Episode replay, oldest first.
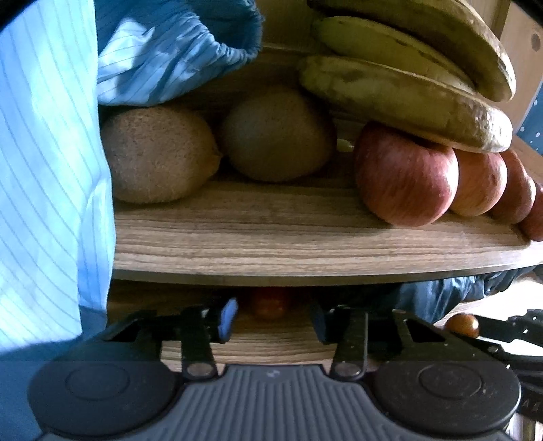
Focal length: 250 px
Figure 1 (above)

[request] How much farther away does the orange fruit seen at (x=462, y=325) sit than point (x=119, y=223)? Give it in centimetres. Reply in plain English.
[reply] by 4.4 cm
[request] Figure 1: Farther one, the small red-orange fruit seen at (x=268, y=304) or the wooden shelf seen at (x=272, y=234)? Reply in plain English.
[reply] The small red-orange fruit sits farther back.
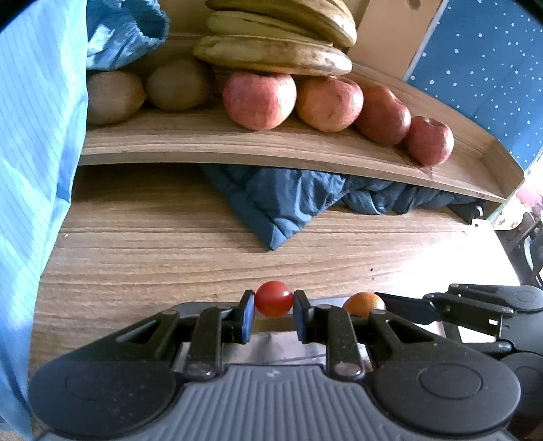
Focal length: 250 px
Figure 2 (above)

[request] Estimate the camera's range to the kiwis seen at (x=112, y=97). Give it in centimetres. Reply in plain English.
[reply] Looks like 15.2 cm.
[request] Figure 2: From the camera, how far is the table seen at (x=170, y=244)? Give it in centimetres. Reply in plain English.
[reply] It's roughly 20.2 cm from the lens.
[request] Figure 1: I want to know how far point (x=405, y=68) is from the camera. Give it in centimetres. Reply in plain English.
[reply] It's about 8.7 cm away.
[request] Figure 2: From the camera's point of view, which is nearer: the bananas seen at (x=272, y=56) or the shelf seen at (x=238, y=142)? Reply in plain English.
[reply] I'd say the bananas.
